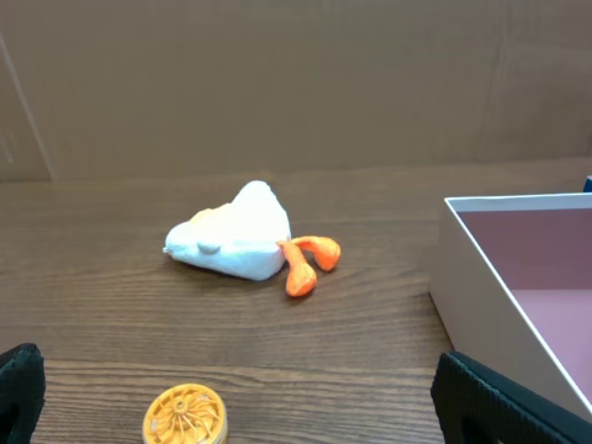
Measure the sideways offset of the yellow disc @ 186,412 from the jaws. I need it in centimetres.
=> left by 3.4 cm
Vertical misalignment, gripper frame, to the yellow disc @ 186,412: how much and which way? I need it in centimetres.
=> down by 14.1 cm
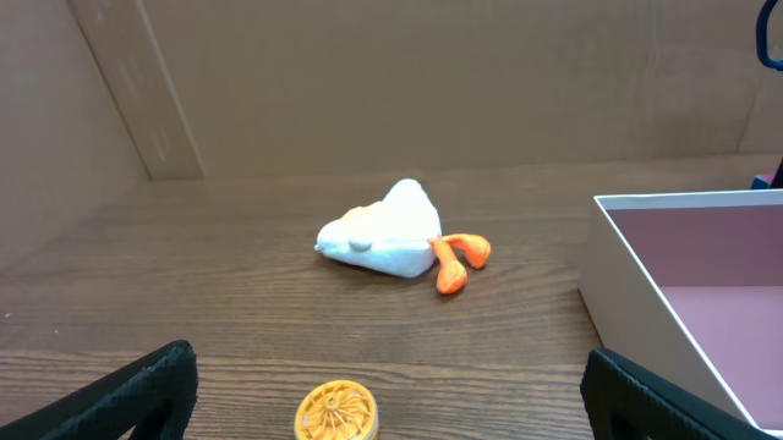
Measure the sideways offset of the yellow disc @ 338,408 from the jaws. I need it in centimetres.
=> left by 3.4 cm
Vertical misalignment, gripper frame, to the yellow disc @ 338,408: how much and which way? I need it in centimetres.
=> down by 14.1 cm
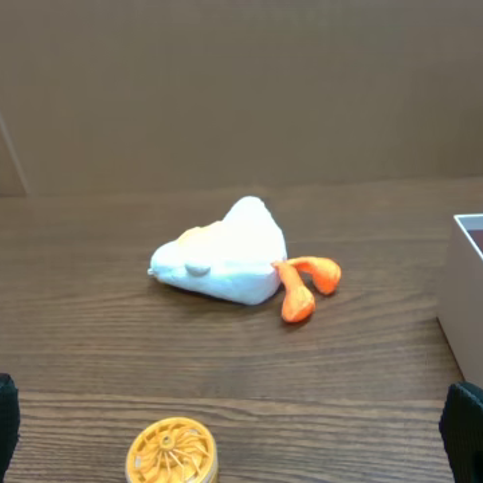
Measure the sideways offset of the yellow disc @ 173,450 from the jaws. I need it in centimetres.
=> left by 3.3 cm
Vertical misalignment, gripper frame, to the yellow disc @ 173,450: how much and which way? I need it in centimetres.
=> down by 14.1 cm
